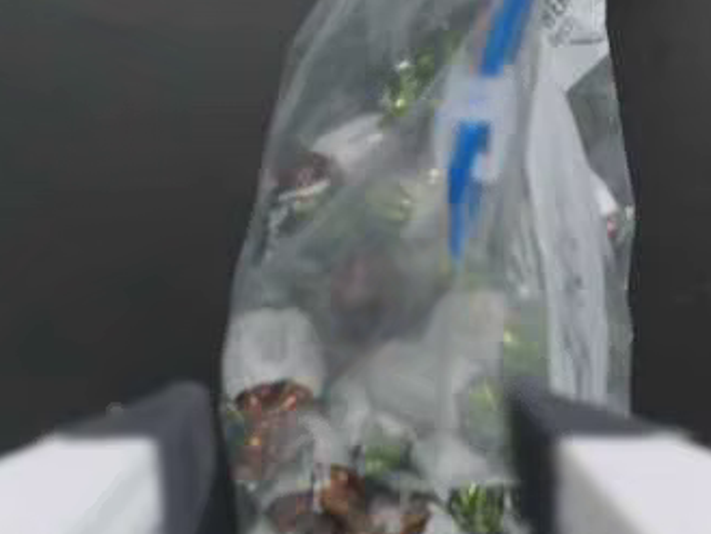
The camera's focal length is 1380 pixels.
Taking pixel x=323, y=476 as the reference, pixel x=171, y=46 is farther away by 13.3 centimeters.
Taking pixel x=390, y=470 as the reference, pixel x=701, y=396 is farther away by 6.0 centimeters.
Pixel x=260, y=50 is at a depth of 39.4 centimeters.
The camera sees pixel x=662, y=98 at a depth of 38.6 centimeters.
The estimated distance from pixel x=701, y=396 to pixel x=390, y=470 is 9.5 centimeters.
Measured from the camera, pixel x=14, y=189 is 35.6 centimeters away.
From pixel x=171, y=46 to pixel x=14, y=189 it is 6.7 centimeters.
